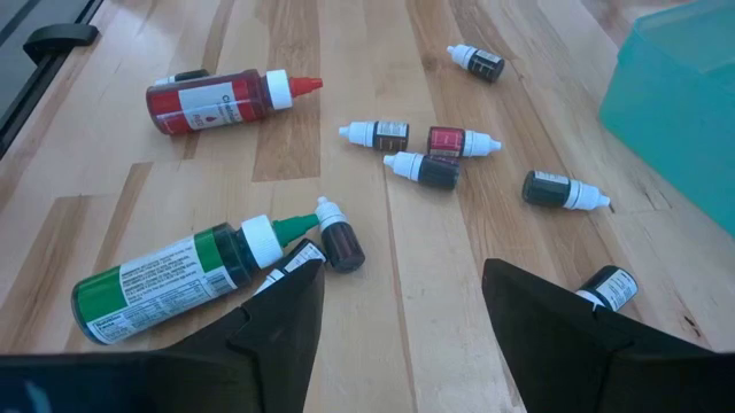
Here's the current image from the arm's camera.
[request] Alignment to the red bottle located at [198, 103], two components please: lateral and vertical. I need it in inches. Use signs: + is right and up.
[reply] -5.1, 1.3
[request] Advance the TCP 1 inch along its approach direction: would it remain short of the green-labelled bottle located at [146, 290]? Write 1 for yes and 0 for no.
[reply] 1
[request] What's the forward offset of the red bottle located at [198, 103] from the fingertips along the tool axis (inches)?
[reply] 6.7
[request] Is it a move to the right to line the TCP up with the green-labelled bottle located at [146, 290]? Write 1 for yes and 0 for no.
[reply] 0
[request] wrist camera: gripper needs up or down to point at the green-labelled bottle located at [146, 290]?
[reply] down
